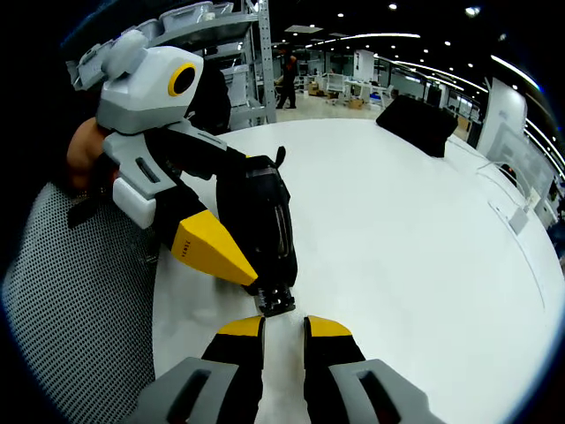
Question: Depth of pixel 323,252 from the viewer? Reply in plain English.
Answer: The camera is 161 mm from pixel 323,252.

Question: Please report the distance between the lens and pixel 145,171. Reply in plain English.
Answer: Estimated at 89 mm.

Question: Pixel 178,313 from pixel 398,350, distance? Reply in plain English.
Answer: 178 mm

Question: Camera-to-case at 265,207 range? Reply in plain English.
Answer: The camera is 108 mm from the case at 265,207.

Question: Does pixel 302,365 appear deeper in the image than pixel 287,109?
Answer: No

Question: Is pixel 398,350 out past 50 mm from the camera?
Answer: Yes

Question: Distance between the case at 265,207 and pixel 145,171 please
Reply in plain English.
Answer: I'd say 80 mm.

